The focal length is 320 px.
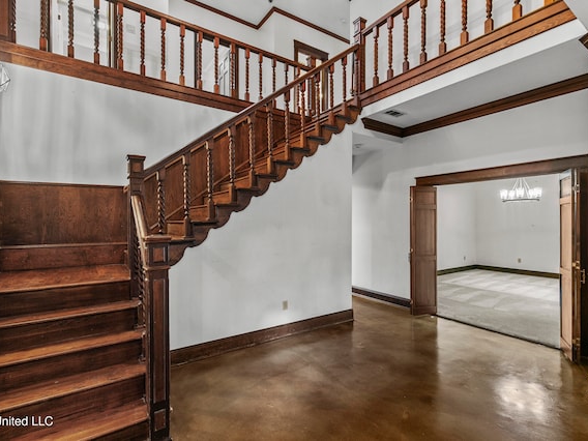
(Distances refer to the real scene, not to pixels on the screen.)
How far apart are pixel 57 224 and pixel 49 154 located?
0.73 metres

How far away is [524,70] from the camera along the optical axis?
3355 mm

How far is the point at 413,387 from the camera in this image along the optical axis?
2916 mm

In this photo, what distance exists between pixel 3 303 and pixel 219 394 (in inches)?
69.9

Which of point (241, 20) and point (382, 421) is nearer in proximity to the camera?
point (382, 421)

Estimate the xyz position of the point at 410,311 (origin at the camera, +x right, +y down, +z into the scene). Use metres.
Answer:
(1.94, 1.51, 5.27)

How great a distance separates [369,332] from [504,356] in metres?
1.56

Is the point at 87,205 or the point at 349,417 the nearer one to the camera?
the point at 349,417

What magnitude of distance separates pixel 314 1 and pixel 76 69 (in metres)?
4.73

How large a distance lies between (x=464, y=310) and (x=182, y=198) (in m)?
4.93

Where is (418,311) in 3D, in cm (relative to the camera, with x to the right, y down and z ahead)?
(204, 148, 518)

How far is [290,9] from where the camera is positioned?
6.44 metres

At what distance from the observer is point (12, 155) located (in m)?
3.16

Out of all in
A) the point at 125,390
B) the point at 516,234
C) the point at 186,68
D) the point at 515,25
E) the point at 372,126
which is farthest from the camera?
the point at 516,234

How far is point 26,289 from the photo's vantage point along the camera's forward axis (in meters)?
2.33

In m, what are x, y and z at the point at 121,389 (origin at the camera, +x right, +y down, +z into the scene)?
(-1.18, 1.16, 2.18)

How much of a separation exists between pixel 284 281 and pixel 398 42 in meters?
4.37

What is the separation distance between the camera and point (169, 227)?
146 inches

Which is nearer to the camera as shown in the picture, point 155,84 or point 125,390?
point 125,390

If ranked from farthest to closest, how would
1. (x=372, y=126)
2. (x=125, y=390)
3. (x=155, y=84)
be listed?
1. (x=372, y=126)
2. (x=155, y=84)
3. (x=125, y=390)

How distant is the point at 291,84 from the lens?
4079 mm

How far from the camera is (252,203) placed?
12.7 ft

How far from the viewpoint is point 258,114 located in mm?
4744
